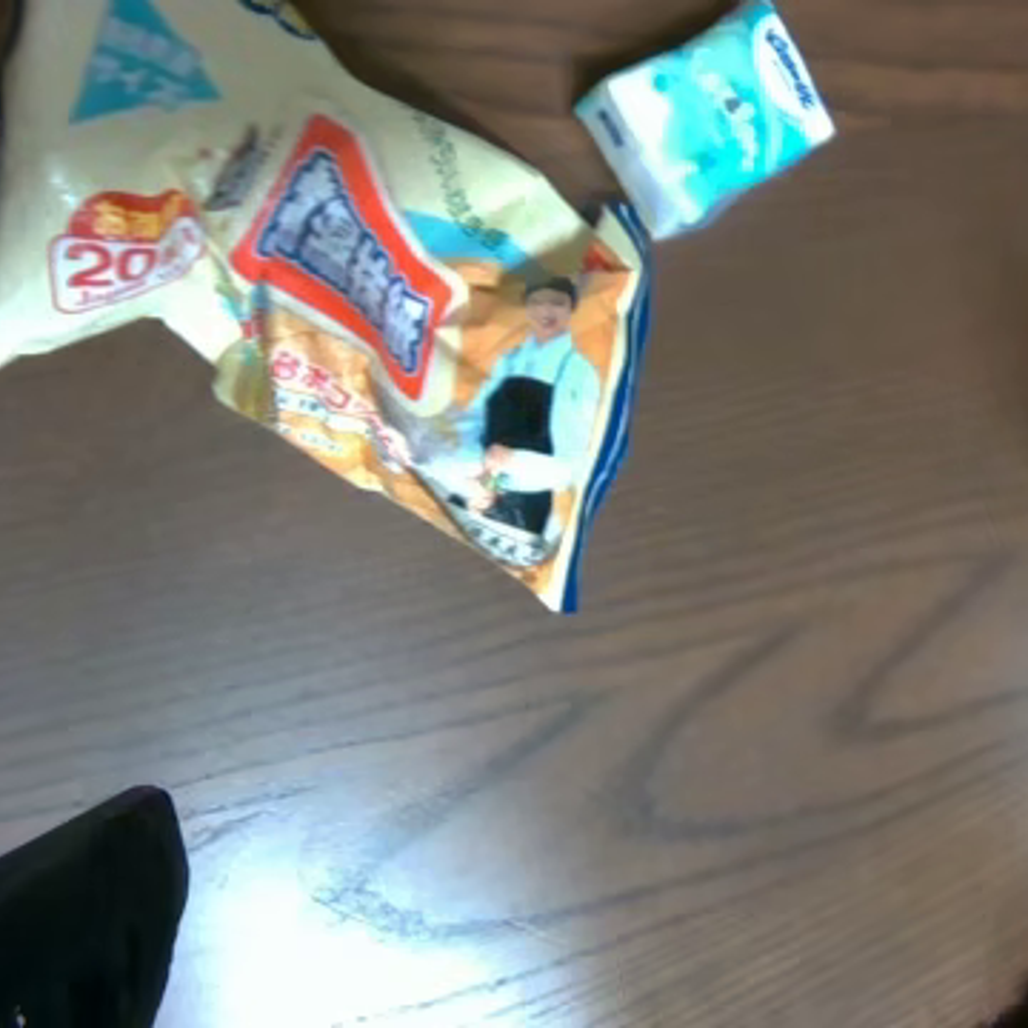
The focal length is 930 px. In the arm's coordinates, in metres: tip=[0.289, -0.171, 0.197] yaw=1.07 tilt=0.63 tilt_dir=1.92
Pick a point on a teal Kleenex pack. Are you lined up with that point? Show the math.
Teal Kleenex pack: at (703, 118)
Spot straight below the gripper: (326, 626)
Error right in the image ≈ 0.104 m
Error up in the image ≈ 0.158 m
Image right, in the arm's axes = (cos(yaw), sin(yaw)) = (cos(1.07), sin(1.07)) = (0.480, 0.877)
Image up, in the arm's axes = (-sin(yaw), cos(yaw)) = (-0.877, 0.480)
Move = error right × image right + error up × image up = 0.104 × (0.480, 0.877) + 0.158 × (-0.877, 0.480) = (-0.089, 0.167) m
Target = tip + move = (0.289, -0.171) + (-0.089, 0.167) = (0.200, -0.004) m
Distance to move = √((-0.089)² + 0.167²) = 0.189 m
Lined up (within 0.02 m)? 0.189 ≥ 0.02, so no
